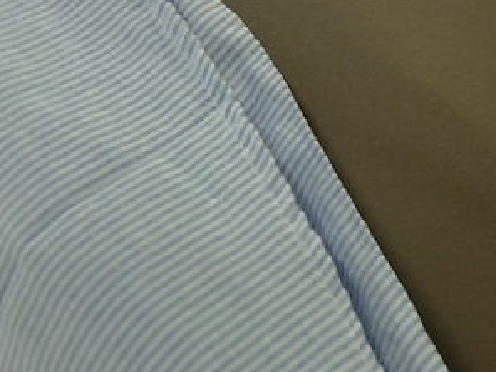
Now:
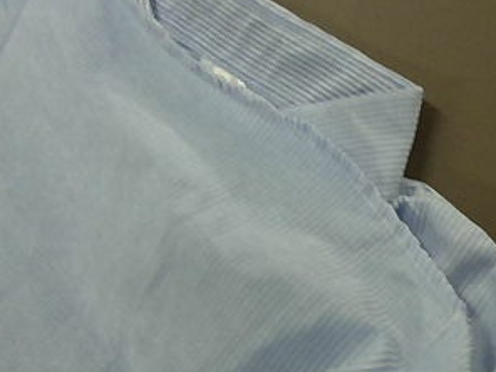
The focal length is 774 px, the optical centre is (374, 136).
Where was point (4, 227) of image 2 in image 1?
out of view
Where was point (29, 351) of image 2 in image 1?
out of view
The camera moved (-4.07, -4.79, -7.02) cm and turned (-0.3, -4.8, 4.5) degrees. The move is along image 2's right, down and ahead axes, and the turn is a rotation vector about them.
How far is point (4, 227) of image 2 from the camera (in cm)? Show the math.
Match in image 1: out of view, so can't triangulate
Depth: about 35.8 cm
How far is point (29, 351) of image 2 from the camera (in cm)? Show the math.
Match in image 1: out of view, so can't triangulate
Depth: about 34.6 cm
